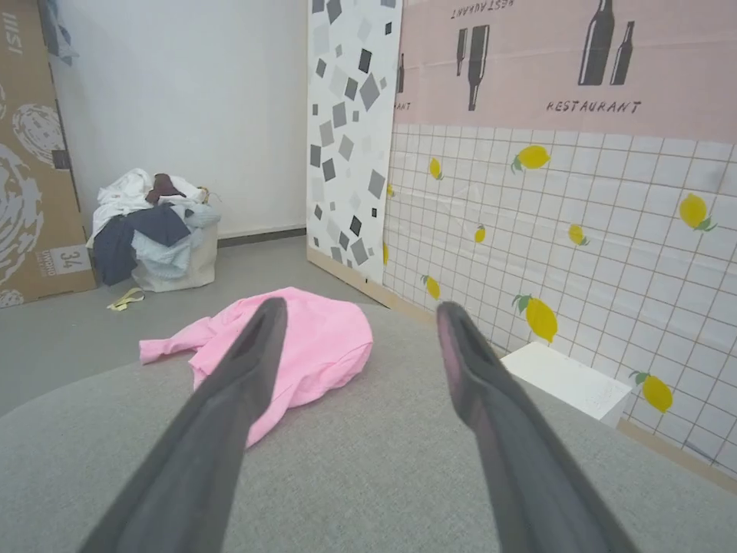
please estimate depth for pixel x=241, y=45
1694 millimeters
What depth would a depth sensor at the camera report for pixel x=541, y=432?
69 millimeters
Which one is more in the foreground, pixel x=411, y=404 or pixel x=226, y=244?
pixel x=411, y=404
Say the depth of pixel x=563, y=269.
863 millimeters
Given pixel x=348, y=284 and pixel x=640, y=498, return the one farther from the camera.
pixel x=348, y=284
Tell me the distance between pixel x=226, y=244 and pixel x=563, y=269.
1671 millimeters
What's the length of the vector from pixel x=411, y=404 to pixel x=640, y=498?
185 millimeters
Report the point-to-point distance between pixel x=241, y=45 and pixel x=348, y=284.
1216 millimeters
